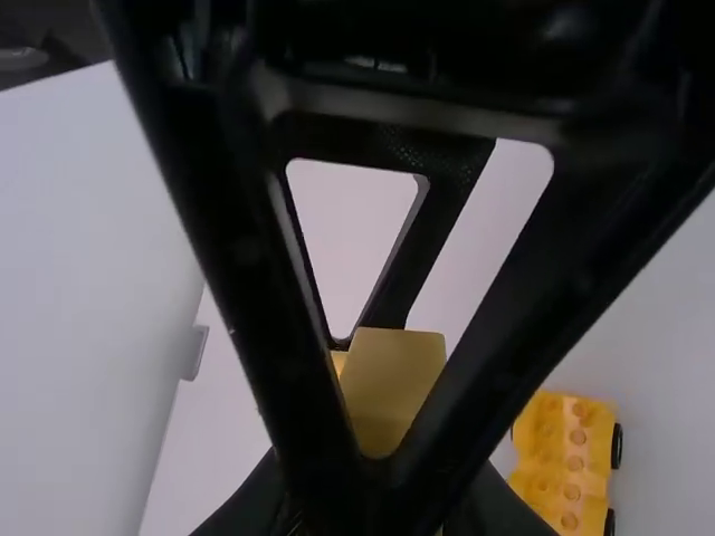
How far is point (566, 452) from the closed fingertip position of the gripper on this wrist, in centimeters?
21.8

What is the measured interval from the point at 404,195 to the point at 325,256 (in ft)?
0.336

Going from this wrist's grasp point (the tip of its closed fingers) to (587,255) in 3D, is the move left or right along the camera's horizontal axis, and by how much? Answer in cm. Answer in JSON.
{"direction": "right", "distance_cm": 2.2}

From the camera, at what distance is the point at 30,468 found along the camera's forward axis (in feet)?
1.385

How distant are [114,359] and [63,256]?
0.125m

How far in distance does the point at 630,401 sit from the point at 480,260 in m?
0.143

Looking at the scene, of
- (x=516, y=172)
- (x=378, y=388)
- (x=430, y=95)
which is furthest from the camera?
(x=516, y=172)

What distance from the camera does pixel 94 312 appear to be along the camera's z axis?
46.8cm

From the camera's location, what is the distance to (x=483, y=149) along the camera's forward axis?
0.108 meters

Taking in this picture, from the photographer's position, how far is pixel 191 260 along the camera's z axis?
563 millimetres

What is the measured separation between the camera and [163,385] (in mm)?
532

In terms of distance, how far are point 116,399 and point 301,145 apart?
50.2 cm

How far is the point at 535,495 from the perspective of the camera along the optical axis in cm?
26.3

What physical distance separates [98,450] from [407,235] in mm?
515

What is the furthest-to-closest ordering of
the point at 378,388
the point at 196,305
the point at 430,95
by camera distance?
the point at 196,305 → the point at 378,388 → the point at 430,95

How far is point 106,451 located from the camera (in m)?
0.477

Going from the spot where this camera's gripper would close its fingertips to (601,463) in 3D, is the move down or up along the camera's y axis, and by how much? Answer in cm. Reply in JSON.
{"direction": "down", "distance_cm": 7.6}

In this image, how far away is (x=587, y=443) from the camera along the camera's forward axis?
256mm

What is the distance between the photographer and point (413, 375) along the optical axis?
0.272 ft

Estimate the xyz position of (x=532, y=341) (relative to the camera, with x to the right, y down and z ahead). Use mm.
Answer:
(19, 8, 49)

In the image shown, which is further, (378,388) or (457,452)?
(378,388)

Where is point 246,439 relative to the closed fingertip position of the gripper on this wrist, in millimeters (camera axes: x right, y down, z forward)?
(-121, 132, 337)

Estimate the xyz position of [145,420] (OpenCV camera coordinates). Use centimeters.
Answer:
(-26.3, 17.6, 51.3)

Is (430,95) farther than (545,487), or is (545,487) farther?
(545,487)

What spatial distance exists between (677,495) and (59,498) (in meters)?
0.538

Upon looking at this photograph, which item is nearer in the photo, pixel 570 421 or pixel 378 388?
pixel 378 388

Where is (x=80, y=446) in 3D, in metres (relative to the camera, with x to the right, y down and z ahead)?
(-0.303, 0.184, 0.458)
